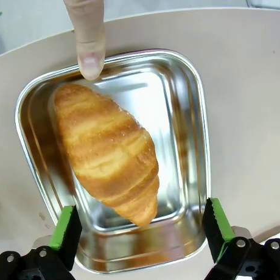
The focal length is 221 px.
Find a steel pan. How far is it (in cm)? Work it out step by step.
Location: (188, 110)
Edge pixels: (34, 180), (208, 146)
Span in the image = sqrt((208 - 34)**2 + (180 - 146)**2) = 177 px
Real span ~ 12.7 cm
Distance = focal length * real span / span in the image = 221 * 12.7 / 177 = 15.9 cm
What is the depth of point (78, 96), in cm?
15.8
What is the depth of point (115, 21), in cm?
16.3
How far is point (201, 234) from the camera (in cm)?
19.2
